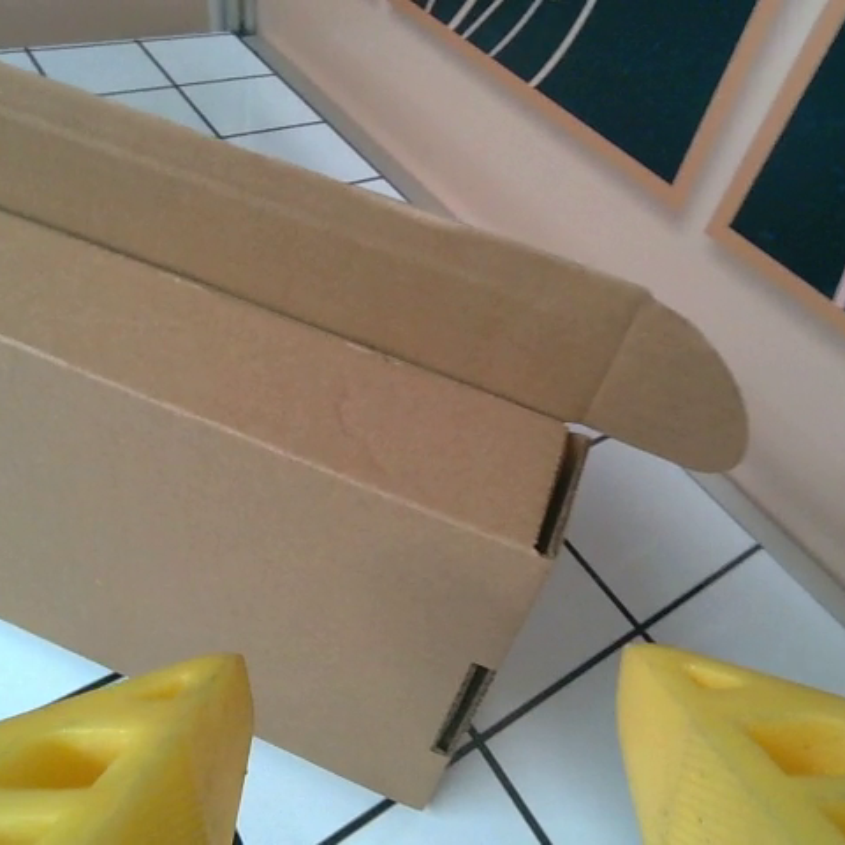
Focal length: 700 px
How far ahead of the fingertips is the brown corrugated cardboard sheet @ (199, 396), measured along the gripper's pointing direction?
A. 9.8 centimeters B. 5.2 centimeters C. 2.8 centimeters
A

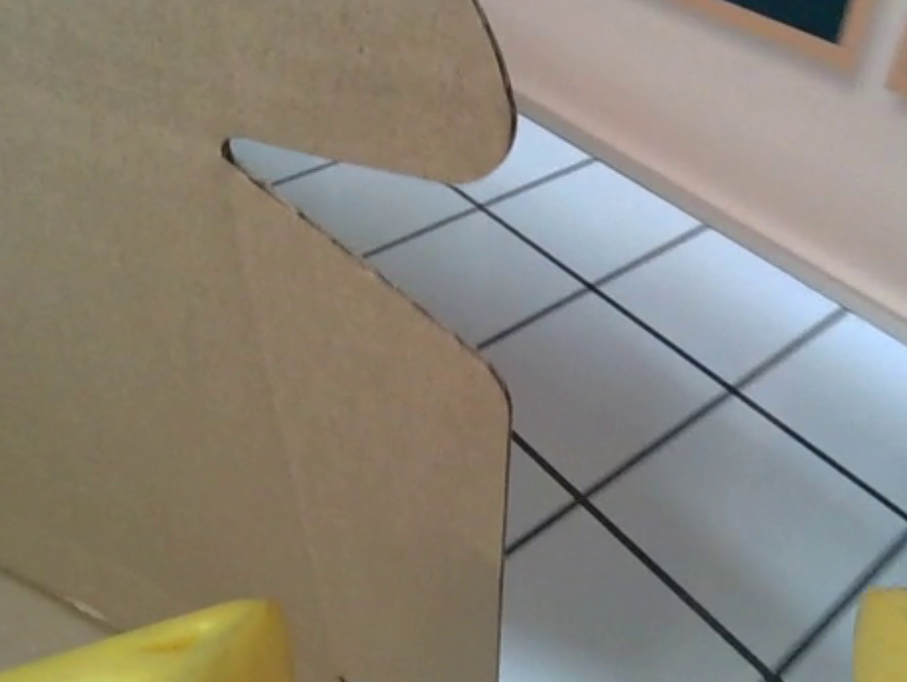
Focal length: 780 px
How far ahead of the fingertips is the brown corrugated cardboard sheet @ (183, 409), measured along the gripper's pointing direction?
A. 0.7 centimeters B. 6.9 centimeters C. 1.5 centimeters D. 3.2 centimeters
B

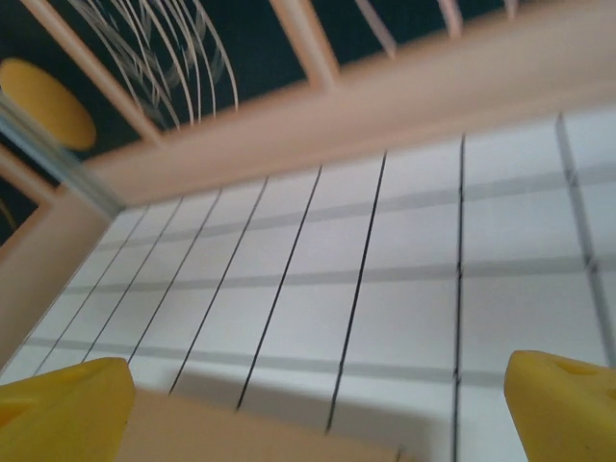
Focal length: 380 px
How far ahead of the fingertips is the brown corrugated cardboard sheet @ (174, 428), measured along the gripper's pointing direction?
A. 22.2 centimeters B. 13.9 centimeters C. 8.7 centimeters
B

